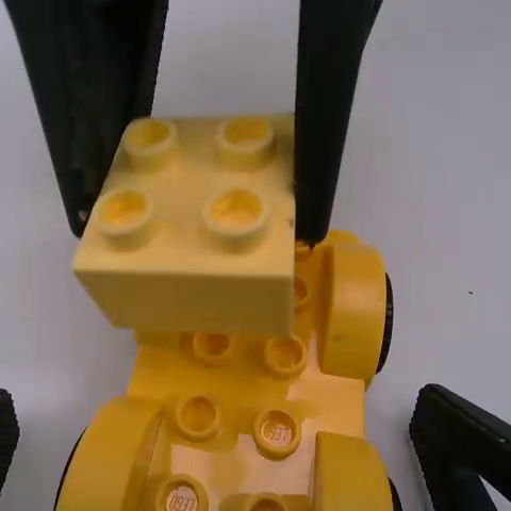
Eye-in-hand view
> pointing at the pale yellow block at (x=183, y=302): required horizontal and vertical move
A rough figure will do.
0.01m left and 0.04m up.
